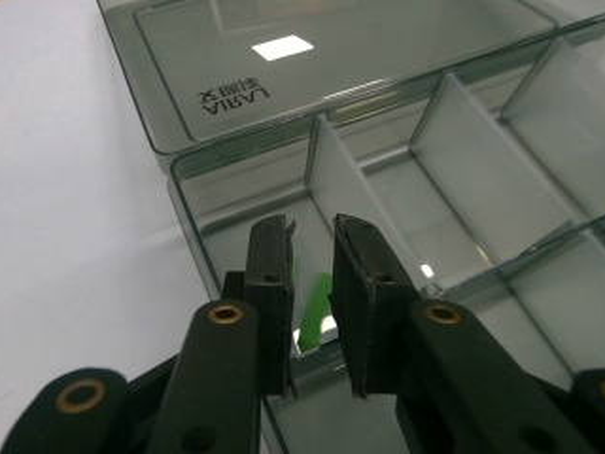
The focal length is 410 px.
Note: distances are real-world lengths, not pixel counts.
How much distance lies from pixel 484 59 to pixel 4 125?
0.194m

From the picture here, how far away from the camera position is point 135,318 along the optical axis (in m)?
0.135

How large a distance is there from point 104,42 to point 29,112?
5.2 centimetres

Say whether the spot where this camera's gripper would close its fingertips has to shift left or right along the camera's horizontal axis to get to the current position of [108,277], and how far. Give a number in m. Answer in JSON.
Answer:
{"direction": "left", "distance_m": 0.069}

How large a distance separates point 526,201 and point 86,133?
0.168 meters

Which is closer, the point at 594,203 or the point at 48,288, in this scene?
the point at 48,288

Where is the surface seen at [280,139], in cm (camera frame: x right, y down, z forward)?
(-0.8, -2.9, 13.5)

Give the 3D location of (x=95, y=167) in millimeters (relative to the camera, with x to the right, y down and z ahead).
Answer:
(-84, -24, 160)

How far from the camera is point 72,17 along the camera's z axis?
0.645 feet

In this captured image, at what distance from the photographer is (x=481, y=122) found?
13.6cm

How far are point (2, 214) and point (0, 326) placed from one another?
0.044 meters

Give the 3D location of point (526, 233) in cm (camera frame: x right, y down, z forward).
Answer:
(7.1, 0.2, 13.7)

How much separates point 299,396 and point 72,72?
0.172 meters

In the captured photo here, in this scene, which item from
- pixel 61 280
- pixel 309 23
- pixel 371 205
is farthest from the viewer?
pixel 309 23

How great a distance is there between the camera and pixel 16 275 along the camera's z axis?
5.38 inches

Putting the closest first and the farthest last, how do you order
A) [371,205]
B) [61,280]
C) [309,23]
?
1. [371,205]
2. [61,280]
3. [309,23]

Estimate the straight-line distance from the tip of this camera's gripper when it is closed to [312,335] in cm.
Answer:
3.2

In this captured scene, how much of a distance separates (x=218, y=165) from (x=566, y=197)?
140 millimetres

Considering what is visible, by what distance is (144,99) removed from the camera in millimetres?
156

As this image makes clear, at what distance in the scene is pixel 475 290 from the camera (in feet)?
0.469

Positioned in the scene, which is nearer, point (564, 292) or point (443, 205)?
point (564, 292)

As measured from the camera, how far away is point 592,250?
11.7cm

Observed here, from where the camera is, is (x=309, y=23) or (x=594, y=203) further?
(x=309, y=23)

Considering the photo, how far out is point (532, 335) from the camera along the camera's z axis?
0.477 feet

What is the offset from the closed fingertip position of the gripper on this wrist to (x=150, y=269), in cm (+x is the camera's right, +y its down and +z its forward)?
(-5.5, 0.8, 2.9)

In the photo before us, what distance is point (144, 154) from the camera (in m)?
0.165

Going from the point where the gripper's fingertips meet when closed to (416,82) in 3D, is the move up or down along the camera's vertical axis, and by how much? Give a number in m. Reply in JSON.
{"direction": "up", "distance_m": 0.056}
